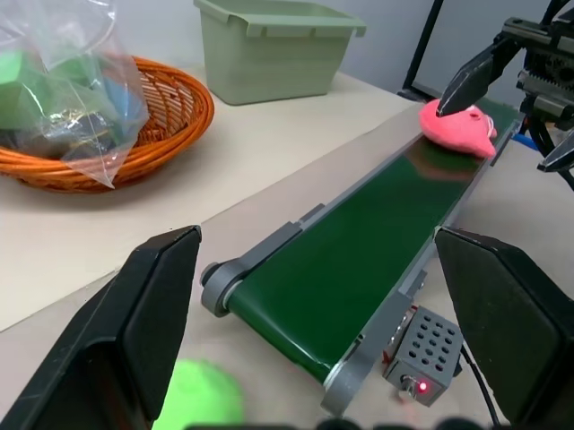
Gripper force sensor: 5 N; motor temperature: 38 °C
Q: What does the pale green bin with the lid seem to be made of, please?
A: Plastic
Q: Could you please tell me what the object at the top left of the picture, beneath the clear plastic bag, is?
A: It is an orange woven basket.
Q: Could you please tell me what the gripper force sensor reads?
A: The gripper force sensor reads 5 N.
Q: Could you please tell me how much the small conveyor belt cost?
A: I can't tell from the photo how much the conveyor belt cost.
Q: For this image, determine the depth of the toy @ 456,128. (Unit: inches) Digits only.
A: 16.9
